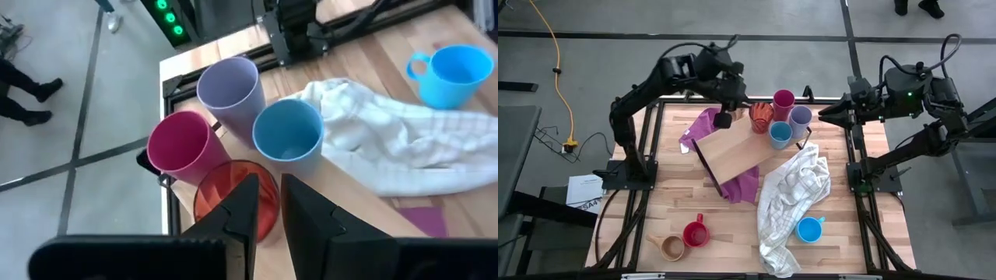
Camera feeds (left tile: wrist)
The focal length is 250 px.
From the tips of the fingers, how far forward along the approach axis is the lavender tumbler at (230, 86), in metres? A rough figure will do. 0.23 metres
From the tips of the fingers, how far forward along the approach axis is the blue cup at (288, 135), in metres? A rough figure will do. 0.23 metres
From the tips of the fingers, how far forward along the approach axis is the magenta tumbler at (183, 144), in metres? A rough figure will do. 0.20 metres
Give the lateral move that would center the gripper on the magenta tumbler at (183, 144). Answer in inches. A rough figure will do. 4 inches to the left
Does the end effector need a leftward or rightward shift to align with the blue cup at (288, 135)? Right
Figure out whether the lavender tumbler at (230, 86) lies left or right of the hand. Left
